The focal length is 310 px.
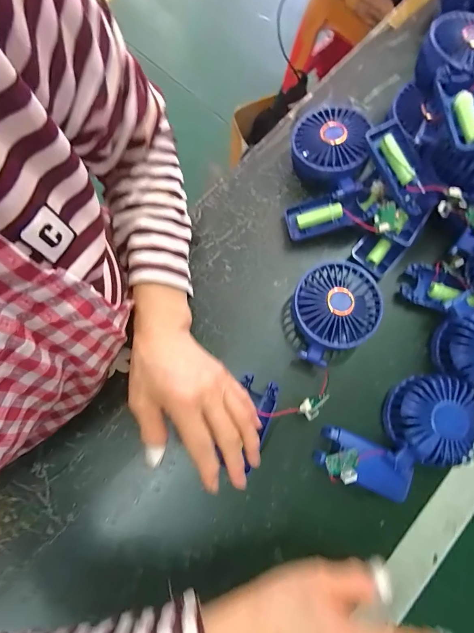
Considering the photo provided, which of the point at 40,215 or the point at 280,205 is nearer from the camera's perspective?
the point at 40,215

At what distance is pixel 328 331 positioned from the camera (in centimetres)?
30.0

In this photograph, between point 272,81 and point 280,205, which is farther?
point 272,81

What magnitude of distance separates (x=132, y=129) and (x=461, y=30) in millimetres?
355

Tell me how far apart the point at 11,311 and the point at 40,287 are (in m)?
0.021

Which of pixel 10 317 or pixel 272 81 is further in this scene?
pixel 272 81

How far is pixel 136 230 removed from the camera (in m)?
0.282

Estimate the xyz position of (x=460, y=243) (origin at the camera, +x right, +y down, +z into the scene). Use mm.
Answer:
(236, -76, 331)

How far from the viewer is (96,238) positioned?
20.5 centimetres

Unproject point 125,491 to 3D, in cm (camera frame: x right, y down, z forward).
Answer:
(-11.0, 17.3, 30.0)

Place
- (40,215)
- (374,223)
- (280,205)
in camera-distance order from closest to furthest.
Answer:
(40,215) → (374,223) → (280,205)

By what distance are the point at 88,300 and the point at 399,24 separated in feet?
1.852

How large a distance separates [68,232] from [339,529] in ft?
1.120

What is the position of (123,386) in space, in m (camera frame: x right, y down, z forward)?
(-0.118, 0.074, 0.325)

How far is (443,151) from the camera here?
322mm

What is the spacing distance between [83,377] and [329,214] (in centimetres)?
29.6

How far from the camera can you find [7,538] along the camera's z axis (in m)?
0.290

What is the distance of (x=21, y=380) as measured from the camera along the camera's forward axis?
0.198 meters

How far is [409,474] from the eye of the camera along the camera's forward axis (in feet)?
0.923

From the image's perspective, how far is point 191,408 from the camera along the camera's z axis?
23.8cm

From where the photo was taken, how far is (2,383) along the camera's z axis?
0.189 meters

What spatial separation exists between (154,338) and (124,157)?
15.7cm

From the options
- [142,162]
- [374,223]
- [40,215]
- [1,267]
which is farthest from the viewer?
[374,223]
